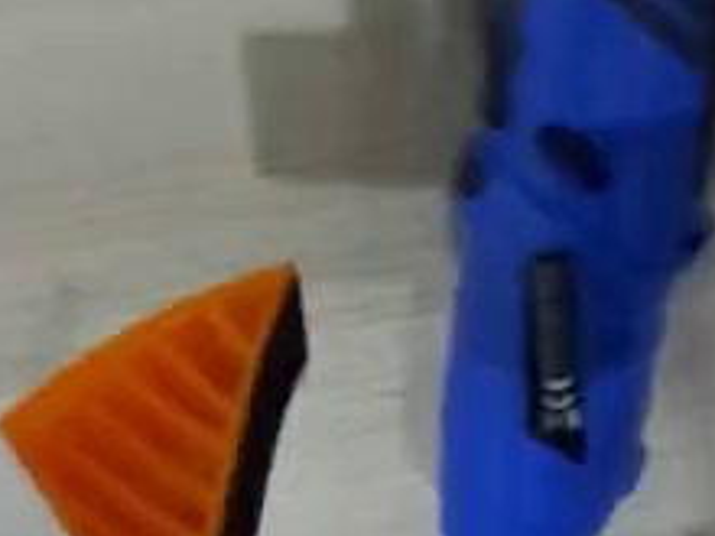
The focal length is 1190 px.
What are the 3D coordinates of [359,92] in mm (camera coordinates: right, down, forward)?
(1, -39, 265)

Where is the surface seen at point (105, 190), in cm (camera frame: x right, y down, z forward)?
(-5.5, -1.8, 28.1)

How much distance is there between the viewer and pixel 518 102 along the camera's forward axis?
219 millimetres

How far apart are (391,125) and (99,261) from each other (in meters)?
0.077

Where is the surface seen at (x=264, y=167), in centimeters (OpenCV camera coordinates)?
(-2.0, -2.3, 27.5)

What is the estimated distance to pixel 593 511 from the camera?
0.827 ft

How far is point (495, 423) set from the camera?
0.799 feet

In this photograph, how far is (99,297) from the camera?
294mm

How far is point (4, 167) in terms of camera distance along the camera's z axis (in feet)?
0.920

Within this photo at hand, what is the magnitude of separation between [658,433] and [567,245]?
0.107 m

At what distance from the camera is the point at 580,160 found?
0.706 ft

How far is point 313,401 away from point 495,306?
0.277 feet

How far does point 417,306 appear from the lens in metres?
0.290

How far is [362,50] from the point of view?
26.0 cm

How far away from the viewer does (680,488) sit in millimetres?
315

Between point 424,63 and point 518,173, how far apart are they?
0.161 ft

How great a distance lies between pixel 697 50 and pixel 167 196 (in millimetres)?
129
